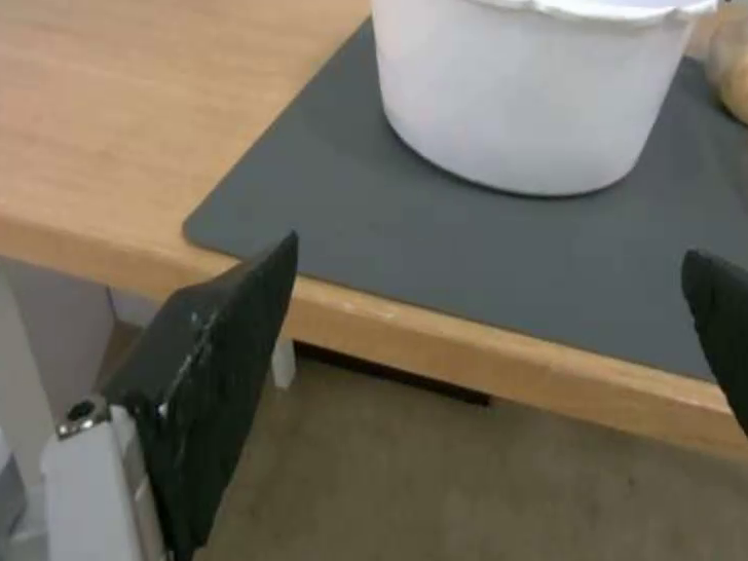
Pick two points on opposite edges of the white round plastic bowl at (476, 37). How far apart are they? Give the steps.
Actual size: about 17.9 cm
Opposite edges: (372, 9), (667, 89)
Apparent size = sqrt((667 - 372)^2 + (89 - 9)^2) = 306 px
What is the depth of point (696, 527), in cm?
105.1
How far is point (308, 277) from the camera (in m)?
0.24
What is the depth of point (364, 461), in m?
1.08
